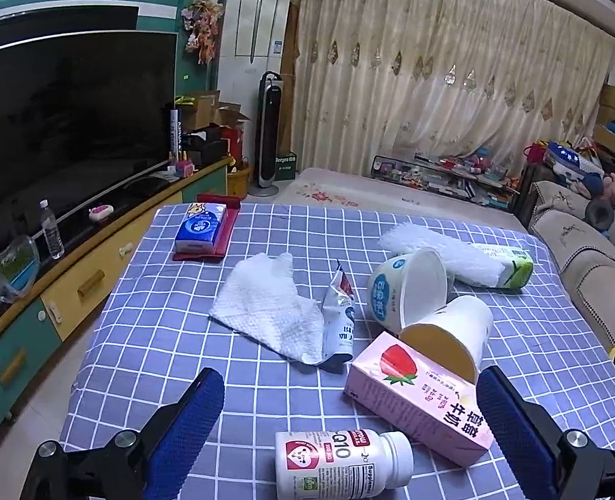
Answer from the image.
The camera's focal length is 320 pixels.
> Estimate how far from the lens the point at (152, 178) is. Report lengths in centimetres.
Roughly 162.1 centimetres.
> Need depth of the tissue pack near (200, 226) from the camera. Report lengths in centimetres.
Roughly 39.0 centimetres.
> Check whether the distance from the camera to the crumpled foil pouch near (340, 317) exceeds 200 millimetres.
Yes.
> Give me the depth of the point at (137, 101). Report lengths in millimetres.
Roughly 1434 millimetres.
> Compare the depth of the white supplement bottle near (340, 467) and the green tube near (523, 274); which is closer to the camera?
The white supplement bottle.
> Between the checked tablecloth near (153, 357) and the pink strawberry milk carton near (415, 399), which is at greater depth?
The checked tablecloth.
